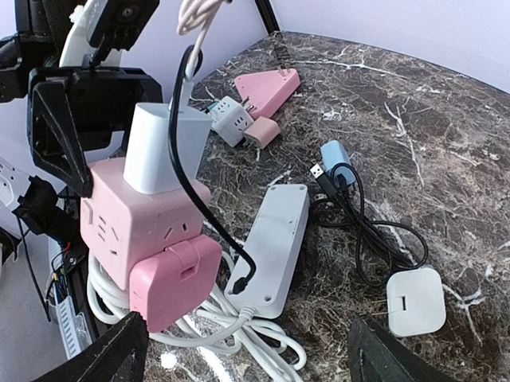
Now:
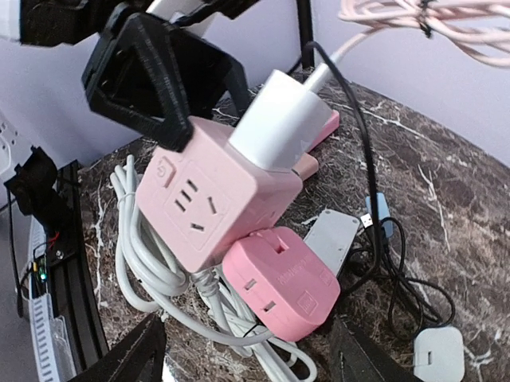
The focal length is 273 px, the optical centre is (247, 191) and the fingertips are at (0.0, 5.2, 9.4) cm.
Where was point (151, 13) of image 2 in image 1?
[61, 66]
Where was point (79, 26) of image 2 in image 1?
[19, 82]
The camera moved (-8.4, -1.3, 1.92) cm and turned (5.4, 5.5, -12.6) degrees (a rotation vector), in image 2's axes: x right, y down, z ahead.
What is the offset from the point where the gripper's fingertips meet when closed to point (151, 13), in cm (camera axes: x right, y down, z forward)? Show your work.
In image 1: (61, 66)
Lens distortion: too large to triangulate
Depth ≈ 14.7 cm
Right of the camera ≈ -6.4 cm
Down from the camera ≈ -11.9 cm
From the fingertips = (right, down, depth) - fingertips = (-6.4, -11.9, 14.7) - (0.0, 5.2, 9.4) = (-6.4, -17.1, 5.3) cm
Between the fingers? no
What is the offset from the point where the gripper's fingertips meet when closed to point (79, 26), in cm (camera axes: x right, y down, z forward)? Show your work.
In image 1: (19, 82)
Lens distortion: too large to triangulate
Depth ≈ 17.7 cm
Right of the camera ≈ -14.7 cm
Down from the camera ≈ -14.4 cm
From the fingertips = (right, down, depth) - fingertips = (-14.7, -14.4, 17.7) - (0.0, 5.2, 9.4) = (-14.7, -19.6, 8.3) cm
Between the fingers? no
